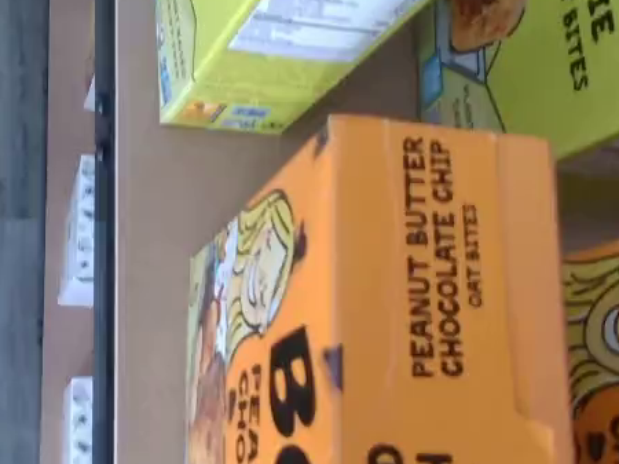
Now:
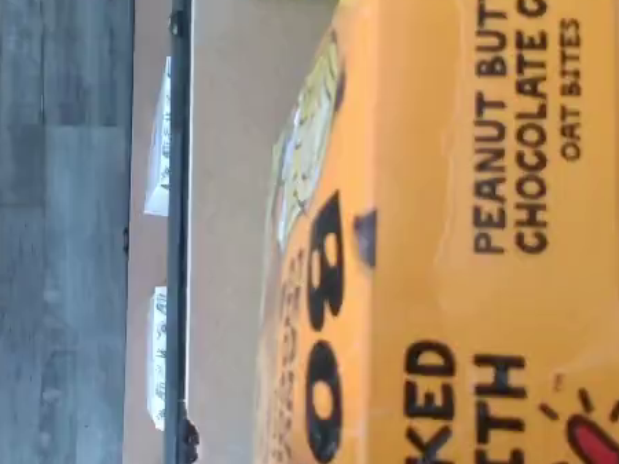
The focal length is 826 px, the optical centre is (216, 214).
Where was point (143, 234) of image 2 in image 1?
[58, 326]
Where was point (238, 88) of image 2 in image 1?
[158, 209]
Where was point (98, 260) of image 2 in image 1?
[11, 352]
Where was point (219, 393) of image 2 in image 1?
out of view
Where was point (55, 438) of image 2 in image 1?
out of view
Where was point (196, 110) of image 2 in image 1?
[121, 229]
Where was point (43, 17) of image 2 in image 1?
out of view
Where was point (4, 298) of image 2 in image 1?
out of view
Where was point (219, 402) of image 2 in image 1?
out of view
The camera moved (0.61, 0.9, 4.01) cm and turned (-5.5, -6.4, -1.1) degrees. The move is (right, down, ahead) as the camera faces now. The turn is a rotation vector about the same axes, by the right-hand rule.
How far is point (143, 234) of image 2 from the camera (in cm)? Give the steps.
Match in image 1: (58, 326)
Lens distortion: small
Without the rotation = (58, 326) rotated by (5.5, 6.4, 1.1) degrees = (152, 243)
Disparity in x = 152 - 143 = 9 px, too small to triangulate
Depth by eye ≈ 90.1 cm
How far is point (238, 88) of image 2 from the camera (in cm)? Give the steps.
Match in image 1: (158, 209)
Lens distortion: small
Without the rotation = (158, 209) rotated by (5.5, 6.4, 1.1) degrees = (251, 129)
Disparity in y = 129 - 88 = 41 px
Pixels from centre = 129 - 214 = -85 px
Depth = (focal length × move down - pixels from centre × move ahead) / disparity = (826 × 0.9 - (-85) × 4.01) / 41 = (743.4 - (-340.85)) / 41 = 1084.25 / 41 = 26.4 cm
